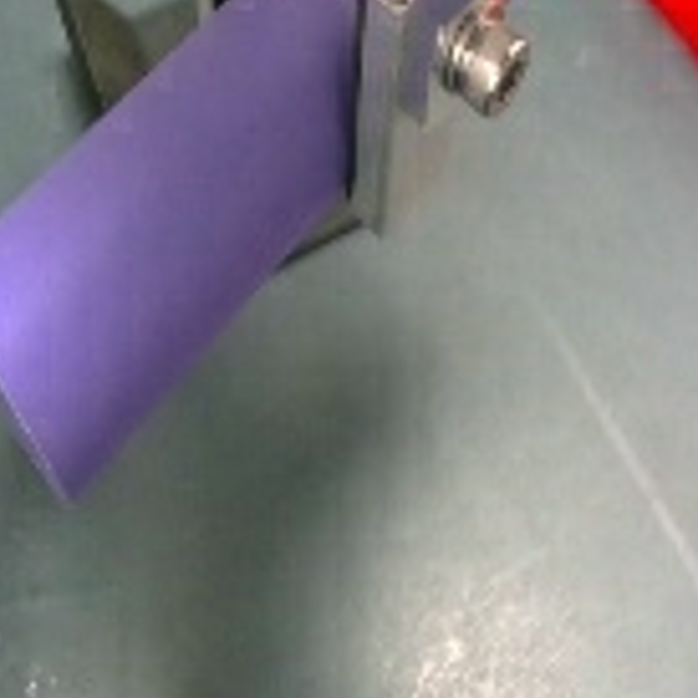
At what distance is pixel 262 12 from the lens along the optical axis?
0.12 m

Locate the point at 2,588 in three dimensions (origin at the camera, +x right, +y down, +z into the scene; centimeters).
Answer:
(-10.8, 5.6, 24.5)

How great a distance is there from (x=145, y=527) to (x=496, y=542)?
11.2 centimetres

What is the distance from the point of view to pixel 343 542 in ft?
0.84

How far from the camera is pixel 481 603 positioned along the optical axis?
253mm

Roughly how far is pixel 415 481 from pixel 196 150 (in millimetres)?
167

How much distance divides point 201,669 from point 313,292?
4.22 inches

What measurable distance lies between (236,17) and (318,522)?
0.520 ft

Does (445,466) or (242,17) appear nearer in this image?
(242,17)

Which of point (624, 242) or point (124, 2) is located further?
point (124, 2)

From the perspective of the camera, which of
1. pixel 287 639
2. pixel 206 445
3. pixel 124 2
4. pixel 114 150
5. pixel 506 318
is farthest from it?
pixel 124 2

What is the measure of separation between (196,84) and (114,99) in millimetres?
183

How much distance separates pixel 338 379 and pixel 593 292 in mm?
98

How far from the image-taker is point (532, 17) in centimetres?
35.9

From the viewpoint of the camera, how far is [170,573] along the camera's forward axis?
25.0cm

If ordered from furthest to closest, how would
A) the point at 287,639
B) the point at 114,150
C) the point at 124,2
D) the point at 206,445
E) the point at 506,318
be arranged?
the point at 124,2 > the point at 506,318 > the point at 206,445 > the point at 287,639 > the point at 114,150

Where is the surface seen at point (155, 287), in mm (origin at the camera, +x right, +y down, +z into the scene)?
(-28, -7, 112)

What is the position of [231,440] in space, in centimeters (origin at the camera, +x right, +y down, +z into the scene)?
(-4.0, 2.3, 26.9)

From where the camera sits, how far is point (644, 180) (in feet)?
1.06

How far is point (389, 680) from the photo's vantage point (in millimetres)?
242

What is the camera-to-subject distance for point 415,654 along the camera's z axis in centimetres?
24.5

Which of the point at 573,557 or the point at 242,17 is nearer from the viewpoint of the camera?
the point at 242,17

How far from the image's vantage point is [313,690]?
0.24 metres
